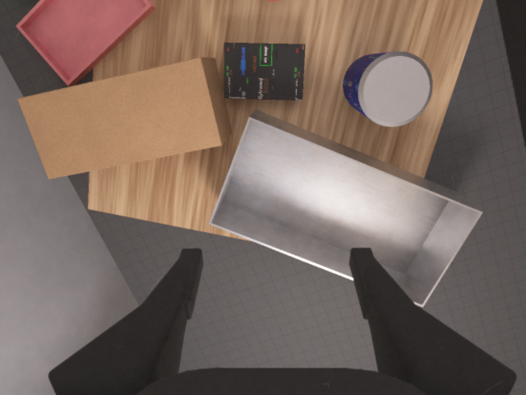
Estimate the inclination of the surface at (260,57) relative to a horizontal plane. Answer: 0 deg
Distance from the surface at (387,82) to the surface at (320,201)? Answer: 20.0 centimetres
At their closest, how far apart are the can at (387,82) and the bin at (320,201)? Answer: 4.6 centimetres
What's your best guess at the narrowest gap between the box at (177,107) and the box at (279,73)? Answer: 0.4 centimetres
